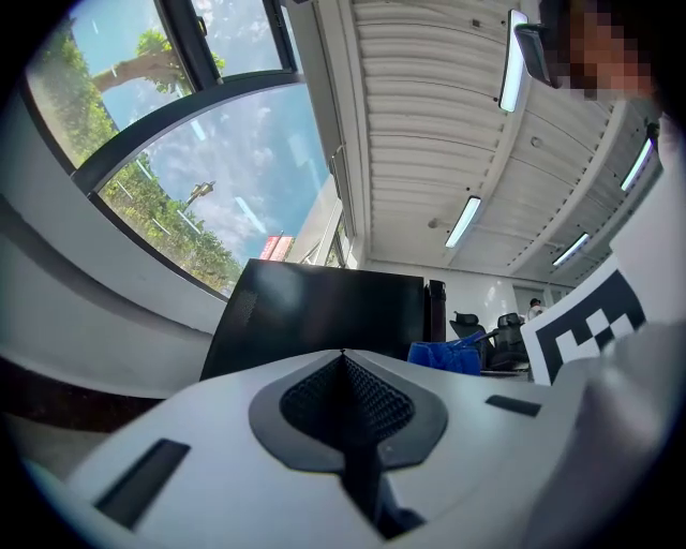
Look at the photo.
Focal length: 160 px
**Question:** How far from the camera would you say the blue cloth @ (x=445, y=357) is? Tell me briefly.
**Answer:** 0.14 metres or so.

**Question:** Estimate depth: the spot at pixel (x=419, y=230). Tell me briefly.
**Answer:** About 3.07 metres from the camera.

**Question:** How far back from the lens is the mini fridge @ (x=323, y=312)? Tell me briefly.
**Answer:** Roughly 0.24 metres from the viewpoint.

